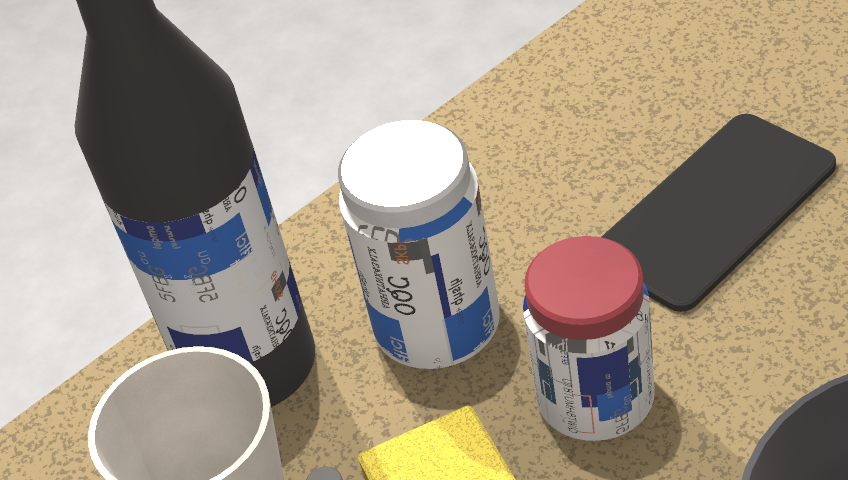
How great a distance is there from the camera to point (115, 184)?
67.7 centimetres

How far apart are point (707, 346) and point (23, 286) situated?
1261mm

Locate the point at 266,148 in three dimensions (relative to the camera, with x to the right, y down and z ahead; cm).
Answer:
(-20.9, -12.1, 197.3)

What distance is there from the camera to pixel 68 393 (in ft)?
2.71

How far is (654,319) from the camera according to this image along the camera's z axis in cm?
79.9

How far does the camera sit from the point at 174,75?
654 millimetres

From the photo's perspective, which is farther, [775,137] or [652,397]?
[775,137]

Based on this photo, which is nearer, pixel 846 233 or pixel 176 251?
pixel 176 251

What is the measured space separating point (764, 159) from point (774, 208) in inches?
1.55

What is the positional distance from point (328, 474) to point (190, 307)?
0.11 metres

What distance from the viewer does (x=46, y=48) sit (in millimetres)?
2195

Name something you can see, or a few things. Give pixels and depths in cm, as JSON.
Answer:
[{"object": "jar", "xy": [589, 337], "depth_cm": 68.9}]

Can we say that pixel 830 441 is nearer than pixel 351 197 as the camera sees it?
Yes

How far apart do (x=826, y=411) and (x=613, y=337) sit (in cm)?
10.3

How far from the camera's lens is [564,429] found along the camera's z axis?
2.448 feet

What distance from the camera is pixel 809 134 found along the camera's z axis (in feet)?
2.88

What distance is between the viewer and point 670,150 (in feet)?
2.90

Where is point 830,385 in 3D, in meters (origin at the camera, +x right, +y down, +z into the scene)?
(0.174, 0.062, 0.638)
